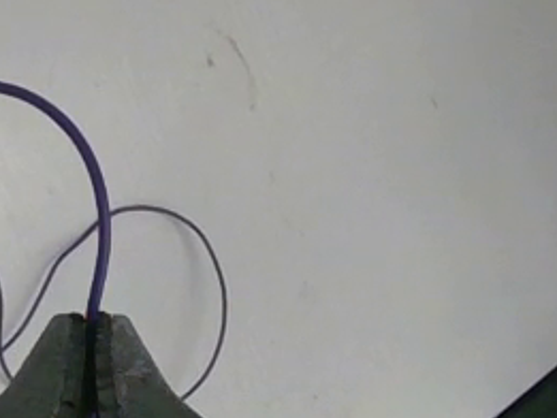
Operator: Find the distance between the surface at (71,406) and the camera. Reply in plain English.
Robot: The surface at (71,406) sits 9.8 cm from the camera.
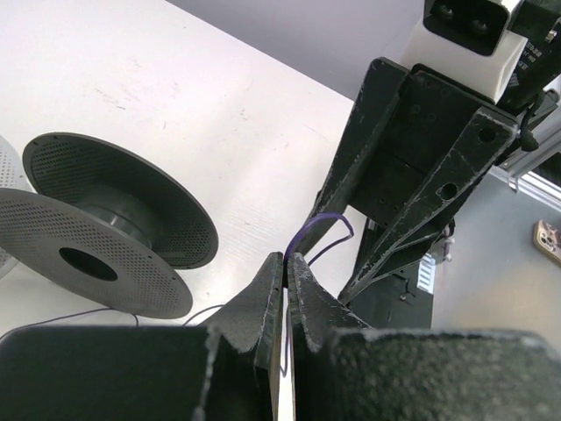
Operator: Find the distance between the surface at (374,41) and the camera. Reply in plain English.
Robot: The surface at (374,41) sits 69.7 cm from the camera.
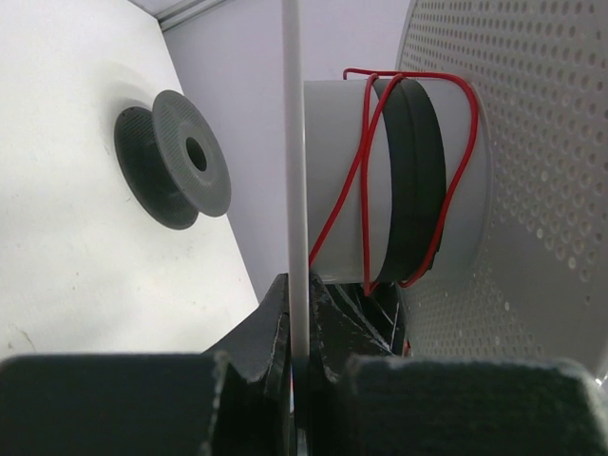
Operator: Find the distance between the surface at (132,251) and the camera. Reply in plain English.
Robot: The surface at (132,251) sits 51.8 cm from the camera.
